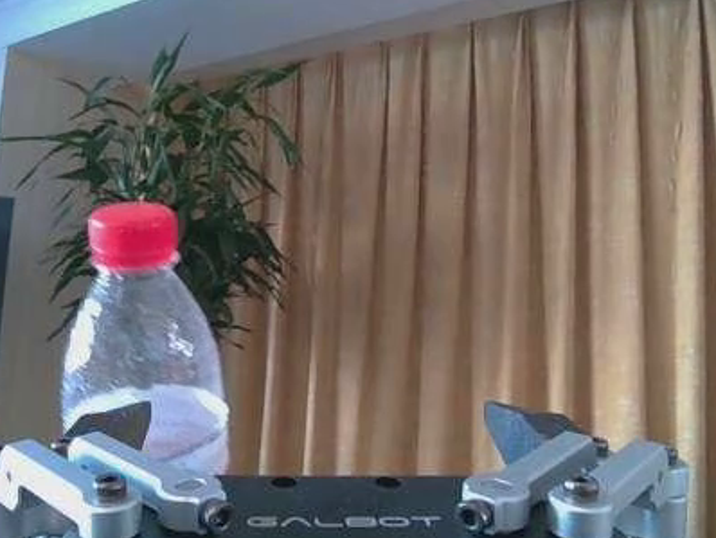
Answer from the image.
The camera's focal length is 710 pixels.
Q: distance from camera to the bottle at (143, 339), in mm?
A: 252 mm
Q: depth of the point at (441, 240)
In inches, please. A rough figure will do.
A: 97 in
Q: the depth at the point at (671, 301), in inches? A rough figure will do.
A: 83 in
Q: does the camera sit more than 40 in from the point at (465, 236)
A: yes
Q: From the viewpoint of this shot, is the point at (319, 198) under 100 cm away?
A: no
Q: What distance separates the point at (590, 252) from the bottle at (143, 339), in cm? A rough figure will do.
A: 214 cm
